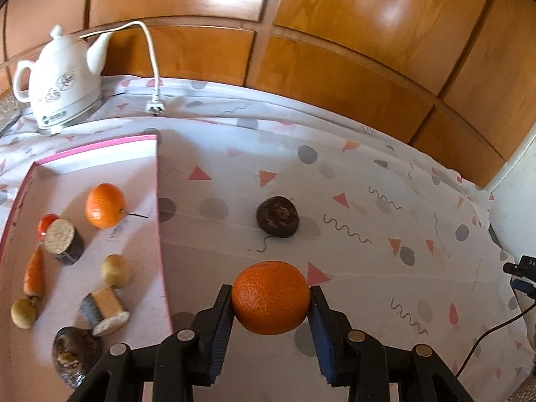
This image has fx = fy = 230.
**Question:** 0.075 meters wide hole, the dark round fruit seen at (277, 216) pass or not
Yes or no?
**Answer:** Yes

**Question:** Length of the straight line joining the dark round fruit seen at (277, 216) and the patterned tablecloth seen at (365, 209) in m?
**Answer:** About 0.147 meters

